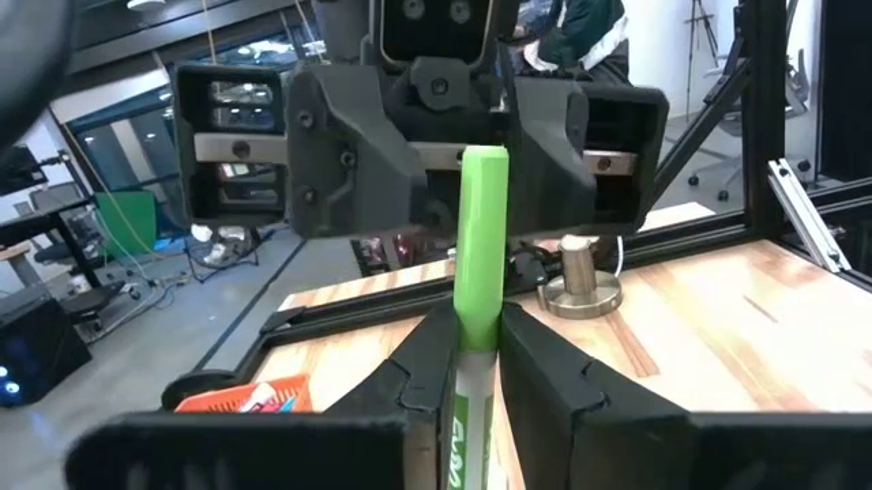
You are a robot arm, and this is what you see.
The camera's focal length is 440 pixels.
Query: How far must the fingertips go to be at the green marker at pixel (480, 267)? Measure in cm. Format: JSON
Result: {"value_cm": 2.1}
